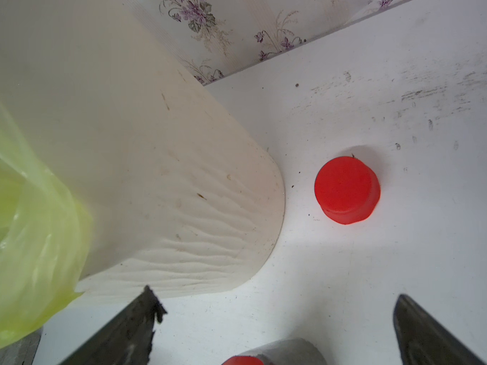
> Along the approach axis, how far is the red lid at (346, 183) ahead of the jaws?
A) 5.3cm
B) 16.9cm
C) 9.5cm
B) 16.9cm
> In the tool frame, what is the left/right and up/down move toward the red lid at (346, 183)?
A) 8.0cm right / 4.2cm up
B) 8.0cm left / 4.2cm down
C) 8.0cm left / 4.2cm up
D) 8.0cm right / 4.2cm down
D) 8.0cm right / 4.2cm down
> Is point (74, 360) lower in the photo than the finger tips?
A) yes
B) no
A) yes
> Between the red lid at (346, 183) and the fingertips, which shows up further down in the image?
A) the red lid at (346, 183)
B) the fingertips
B) the fingertips
